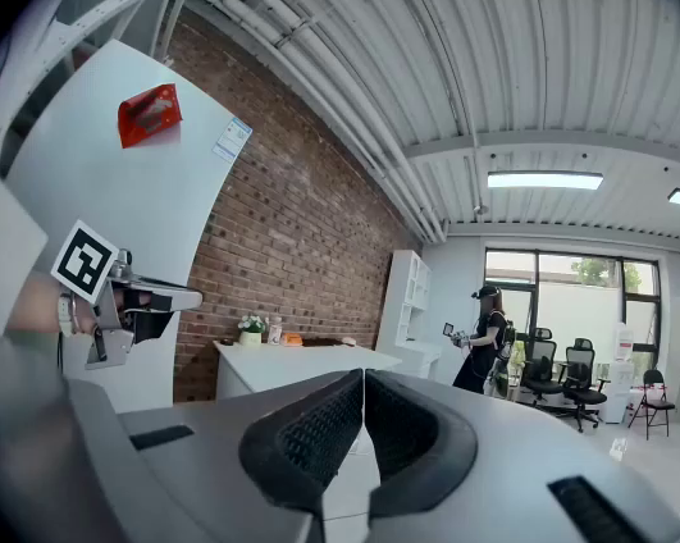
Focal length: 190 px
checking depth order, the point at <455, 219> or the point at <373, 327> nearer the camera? The point at <373, 327> is nearer.
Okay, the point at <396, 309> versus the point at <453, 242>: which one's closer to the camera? The point at <396, 309> is closest.
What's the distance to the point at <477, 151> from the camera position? 1.38 m from the camera.
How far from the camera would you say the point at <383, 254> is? Its depth is about 2.33 m.
